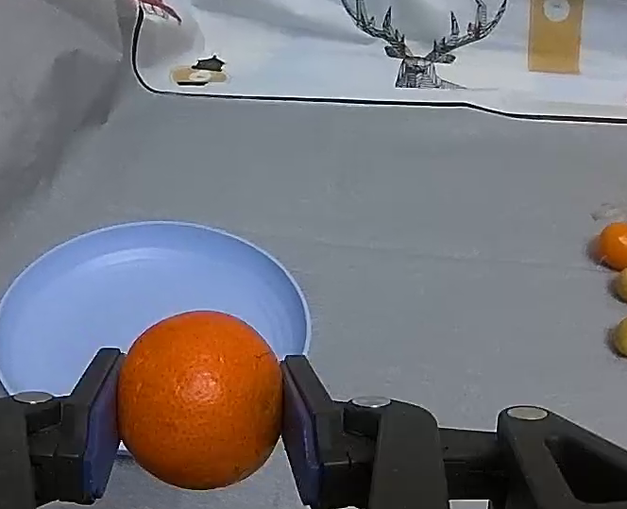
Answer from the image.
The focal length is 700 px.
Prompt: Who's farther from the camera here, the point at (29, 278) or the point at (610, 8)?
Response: The point at (610, 8).

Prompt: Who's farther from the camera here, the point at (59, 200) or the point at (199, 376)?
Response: The point at (59, 200).

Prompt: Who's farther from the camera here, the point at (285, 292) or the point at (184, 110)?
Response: The point at (184, 110).

